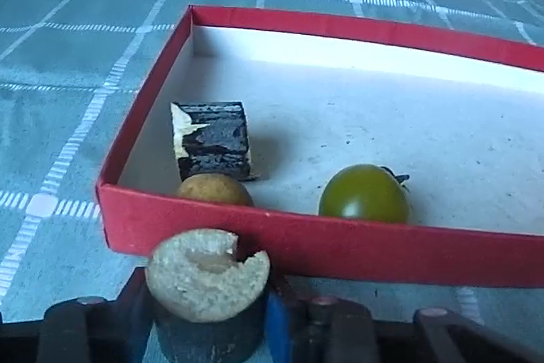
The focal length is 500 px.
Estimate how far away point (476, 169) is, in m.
0.24
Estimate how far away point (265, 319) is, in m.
0.13
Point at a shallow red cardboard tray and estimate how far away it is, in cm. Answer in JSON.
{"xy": [300, 242], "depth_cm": 16.7}
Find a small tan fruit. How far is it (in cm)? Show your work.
Location: (207, 188)
Endpoints: (181, 183), (248, 192)
Apparent size = √((248 - 181)² + (192 - 183)²) = 68 px
True size ≈ 2.5 cm
Distance from the camera = focal length · true size / apparent size = 500 · 2.5 / 68 = 18.4 cm
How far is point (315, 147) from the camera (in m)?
0.25
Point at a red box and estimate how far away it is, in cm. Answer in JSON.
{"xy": [508, 100], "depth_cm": 29.4}
